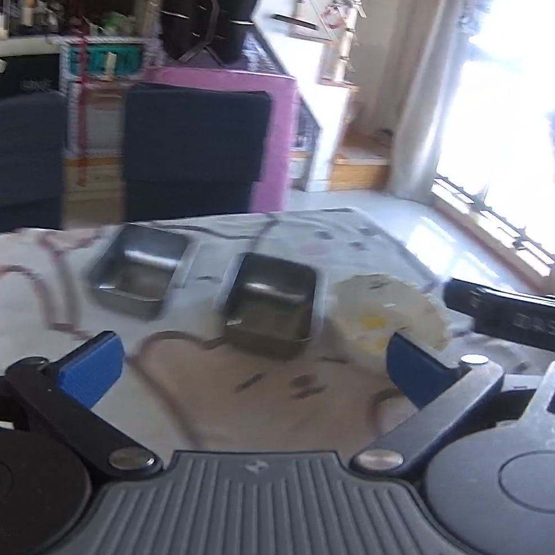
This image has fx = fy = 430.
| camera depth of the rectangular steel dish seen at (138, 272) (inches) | 20.9 |
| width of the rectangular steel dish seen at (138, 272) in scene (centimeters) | 9.8 |
